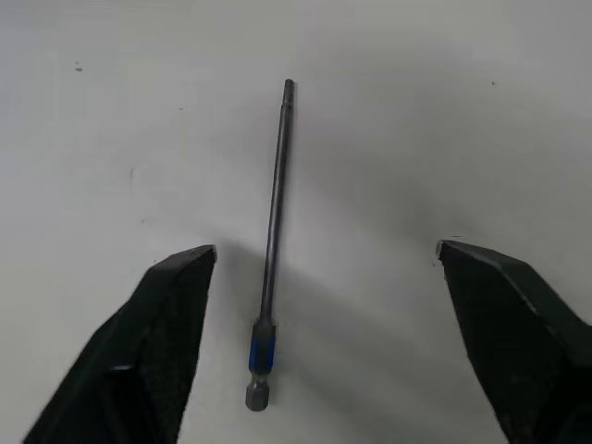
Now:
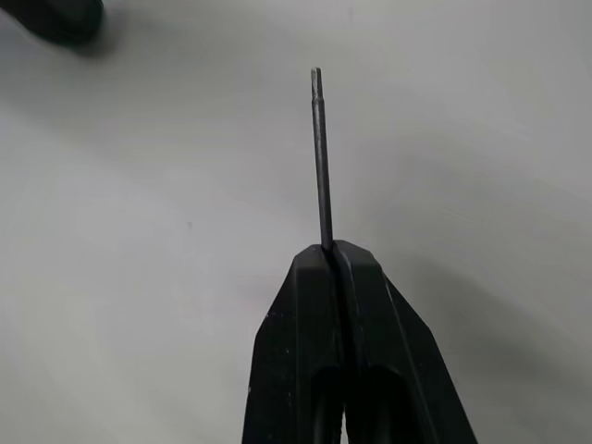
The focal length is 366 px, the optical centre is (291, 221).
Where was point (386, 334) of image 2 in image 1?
on the gripper
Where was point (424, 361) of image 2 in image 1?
on the gripper
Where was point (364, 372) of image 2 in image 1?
on the gripper
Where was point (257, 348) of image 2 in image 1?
on the gripper
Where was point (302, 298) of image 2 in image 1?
on the gripper
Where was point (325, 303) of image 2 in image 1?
on the gripper
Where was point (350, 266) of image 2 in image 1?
on the gripper
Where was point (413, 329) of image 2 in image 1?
on the gripper
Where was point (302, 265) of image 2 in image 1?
on the gripper
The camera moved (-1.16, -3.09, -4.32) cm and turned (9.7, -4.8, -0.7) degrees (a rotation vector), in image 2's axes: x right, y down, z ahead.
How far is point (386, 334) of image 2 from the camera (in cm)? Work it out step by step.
Match in image 1: it moves with the camera, so can't triangulate
Estimated depth ≈ 6.2 cm
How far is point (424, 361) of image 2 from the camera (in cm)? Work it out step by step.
Match in image 1: it moves with the camera, so can't triangulate
Estimated depth ≈ 6.0 cm
